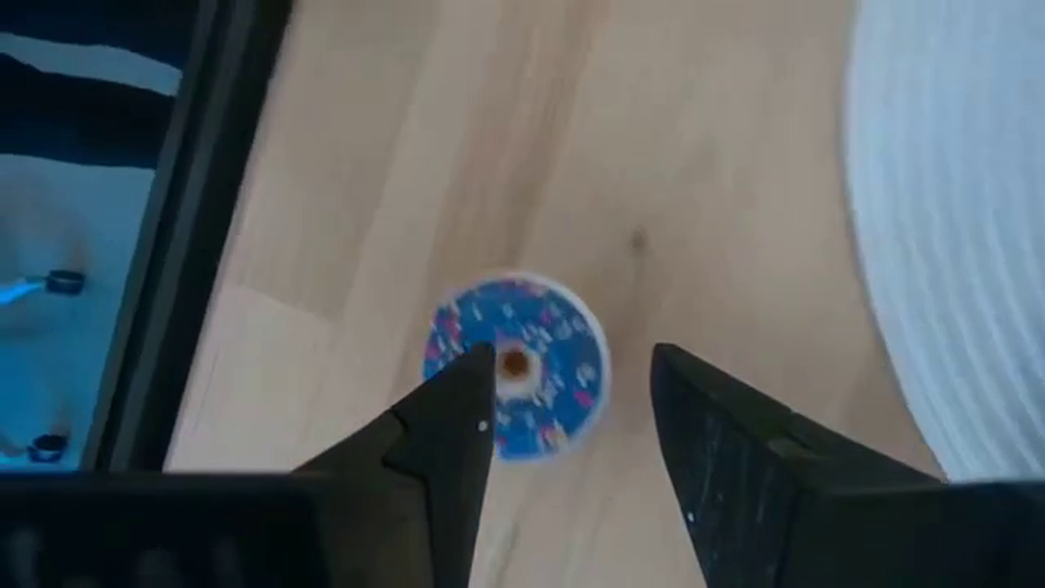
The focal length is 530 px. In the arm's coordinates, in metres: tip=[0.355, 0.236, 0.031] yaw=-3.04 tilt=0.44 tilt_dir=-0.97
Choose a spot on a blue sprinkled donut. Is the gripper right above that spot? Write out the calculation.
Blue sprinkled donut: at (518, 363)
Spot straight below the gripper: (575, 383)
Offset right in the image ≈ -0.011 m
Offset up in the image ≈ 0.004 m
Image right, in the arm's axes = (cos(yaw), sin(yaw)) = (cos(-3.04), sin(-3.04)) = (-0.995, -0.101)
Image up, in the arm's axes = (-sin(yaw), cos(yaw)) = (0.101, -0.995)
Move = offset right × image right + offset up × image up = -0.011 × (-0.995, -0.101) + 0.004 × (0.101, -0.995) = (0.011, -0.003) m
Target = tip + move = (0.355, 0.236) + (0.011, -0.003) = (0.366, 0.233) m
Length of the move = √(0.011² + (-0.003)²) = 0.011 m
Lined up (within 0.02 m)? 0.011 < 0.02, so yes
